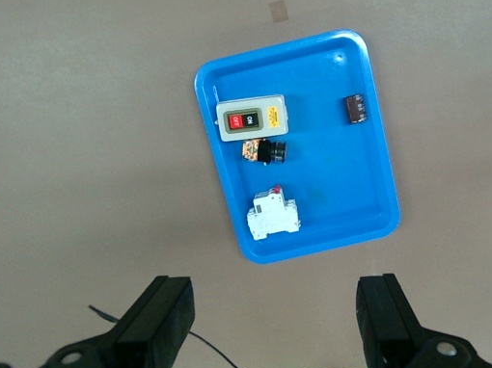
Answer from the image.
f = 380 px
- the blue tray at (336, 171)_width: 26 centimeters.
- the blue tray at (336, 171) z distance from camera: 61 centimeters.
